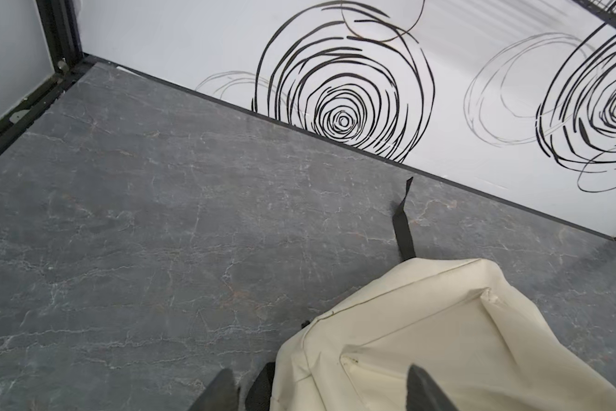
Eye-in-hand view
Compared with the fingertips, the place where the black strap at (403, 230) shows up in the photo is higher.
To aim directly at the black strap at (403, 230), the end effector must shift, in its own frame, down.
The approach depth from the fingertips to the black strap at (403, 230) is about 0.342 metres.
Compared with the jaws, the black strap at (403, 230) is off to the right.
